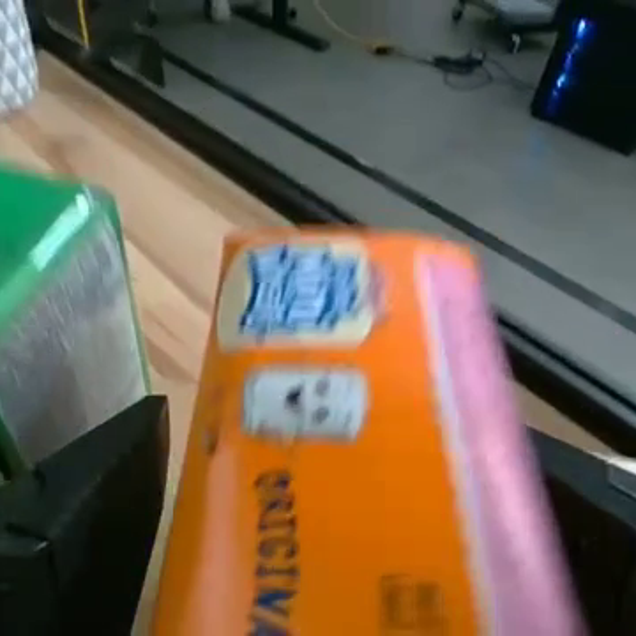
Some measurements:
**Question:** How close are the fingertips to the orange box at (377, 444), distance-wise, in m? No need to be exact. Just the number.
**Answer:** 0.04

